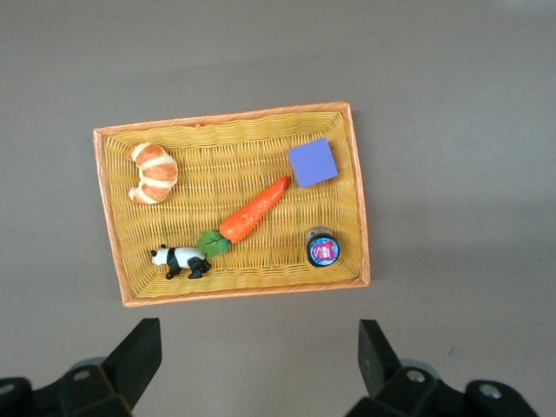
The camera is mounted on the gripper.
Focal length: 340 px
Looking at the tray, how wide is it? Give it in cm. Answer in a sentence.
To fit around the tray, the fingers should spread 27.8 centimeters.
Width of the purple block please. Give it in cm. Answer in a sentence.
The physical width of the purple block comes out to 6.2 centimeters.
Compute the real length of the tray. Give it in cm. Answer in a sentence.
Along its longest axis, the tray measures 39.8 centimeters.
